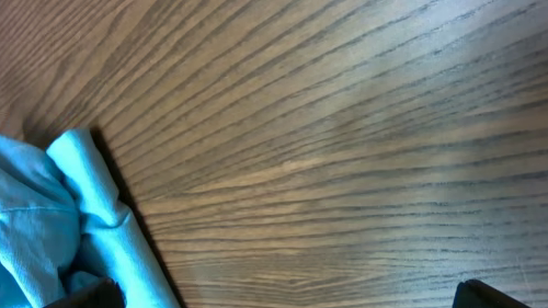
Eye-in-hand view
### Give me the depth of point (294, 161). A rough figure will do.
0.19m

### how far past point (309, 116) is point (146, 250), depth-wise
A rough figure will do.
0.09m

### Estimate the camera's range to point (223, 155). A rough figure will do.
0.22m

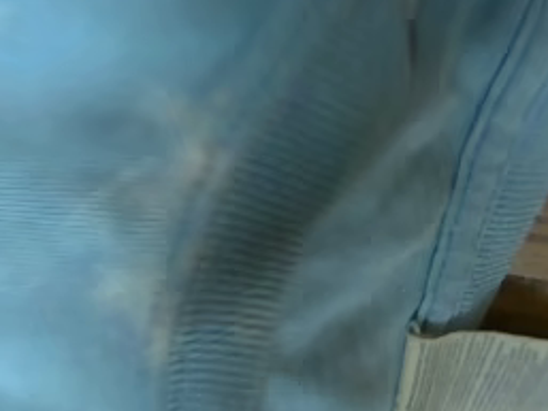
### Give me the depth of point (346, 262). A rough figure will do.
0.16m

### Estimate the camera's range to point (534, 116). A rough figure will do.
0.14m

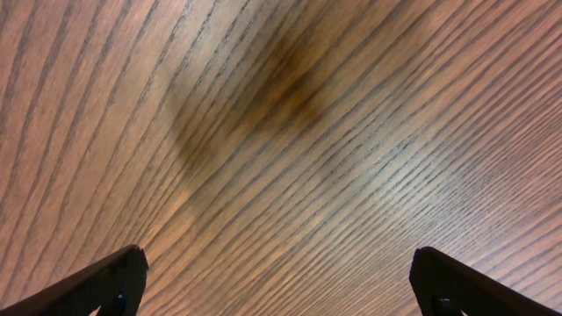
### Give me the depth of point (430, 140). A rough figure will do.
0.14m

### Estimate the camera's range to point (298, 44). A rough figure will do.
0.13m

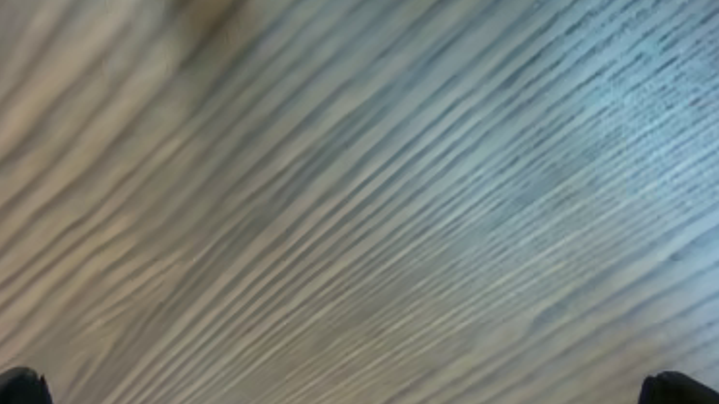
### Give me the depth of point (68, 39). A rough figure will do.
0.15m

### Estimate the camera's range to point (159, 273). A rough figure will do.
0.20m

